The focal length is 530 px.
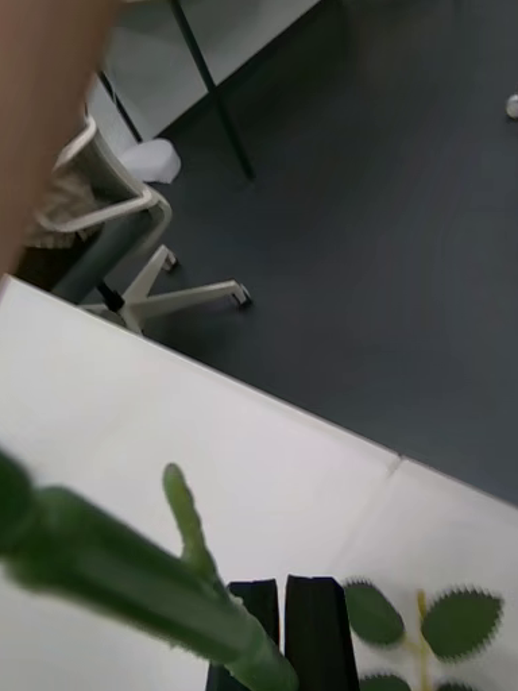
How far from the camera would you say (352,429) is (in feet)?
4.01

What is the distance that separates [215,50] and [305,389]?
206.0 centimetres

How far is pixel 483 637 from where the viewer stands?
0.25 metres

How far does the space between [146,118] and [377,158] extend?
1.22m

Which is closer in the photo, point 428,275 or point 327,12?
point 428,275

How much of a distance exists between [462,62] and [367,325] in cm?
135.6

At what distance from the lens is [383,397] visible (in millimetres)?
1252

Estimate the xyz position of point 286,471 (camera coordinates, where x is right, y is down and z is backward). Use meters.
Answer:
(0.019, 0.088, -0.373)

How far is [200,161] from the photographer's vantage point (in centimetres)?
232.4

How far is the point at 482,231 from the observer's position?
1457 mm

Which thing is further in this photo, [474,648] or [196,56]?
[196,56]

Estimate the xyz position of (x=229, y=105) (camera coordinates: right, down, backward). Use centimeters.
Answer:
(-14.3, -118.4, -258.4)

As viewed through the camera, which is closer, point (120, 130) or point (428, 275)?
point (428, 275)

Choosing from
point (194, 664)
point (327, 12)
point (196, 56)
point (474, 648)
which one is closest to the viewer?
point (474, 648)

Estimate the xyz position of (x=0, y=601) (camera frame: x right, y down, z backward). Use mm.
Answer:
(-189, 187, -393)

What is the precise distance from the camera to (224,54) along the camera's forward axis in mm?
2657

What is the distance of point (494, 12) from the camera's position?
2.20 metres

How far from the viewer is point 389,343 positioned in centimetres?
134.1

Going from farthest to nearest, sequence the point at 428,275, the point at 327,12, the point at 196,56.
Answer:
the point at 327,12 > the point at 196,56 > the point at 428,275

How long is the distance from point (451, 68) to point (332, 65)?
613 millimetres

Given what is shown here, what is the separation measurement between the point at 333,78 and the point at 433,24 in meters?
0.52

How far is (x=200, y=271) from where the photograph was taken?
1.81m

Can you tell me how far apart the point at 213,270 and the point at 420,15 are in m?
1.74
